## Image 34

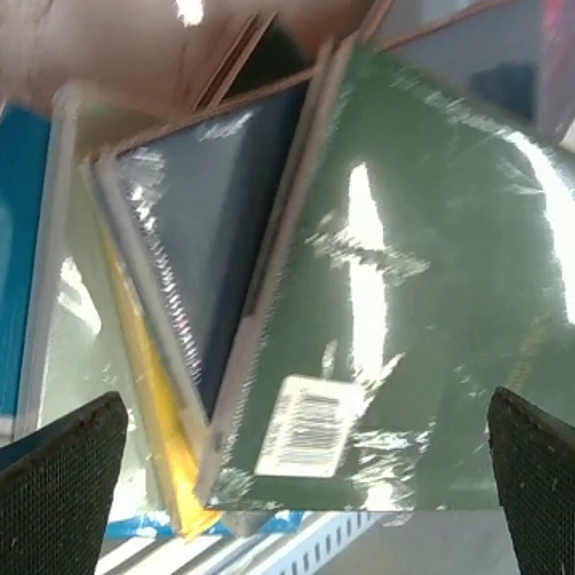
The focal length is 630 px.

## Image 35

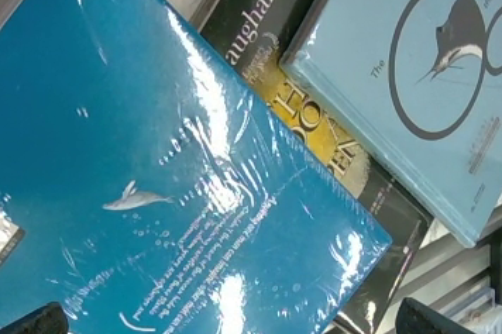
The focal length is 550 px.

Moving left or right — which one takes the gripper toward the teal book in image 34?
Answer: right
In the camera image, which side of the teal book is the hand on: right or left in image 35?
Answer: right
